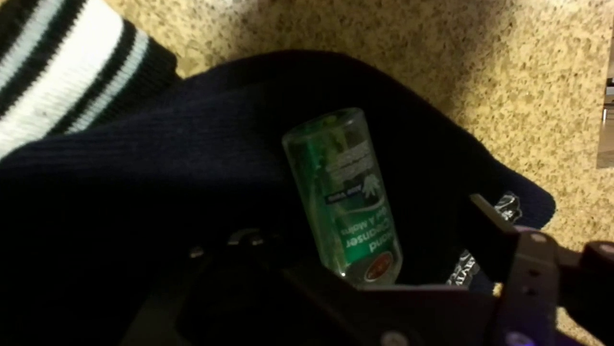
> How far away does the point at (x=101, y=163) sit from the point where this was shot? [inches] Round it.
The camera is 5 inches from the point at (x=101, y=163).
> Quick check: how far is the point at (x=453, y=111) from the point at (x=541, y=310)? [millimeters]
Looks like 151 millimeters.
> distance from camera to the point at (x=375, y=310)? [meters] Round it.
It's roughly 0.08 meters from the lens.
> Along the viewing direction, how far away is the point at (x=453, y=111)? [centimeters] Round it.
Around 21 centimeters.
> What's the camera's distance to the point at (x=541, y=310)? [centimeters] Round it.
Depth: 8 centimeters.
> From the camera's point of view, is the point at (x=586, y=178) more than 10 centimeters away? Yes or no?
yes
